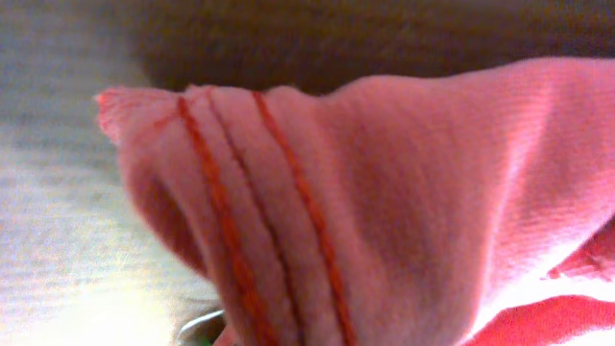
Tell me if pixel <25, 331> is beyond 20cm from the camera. nope
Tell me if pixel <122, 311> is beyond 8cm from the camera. yep
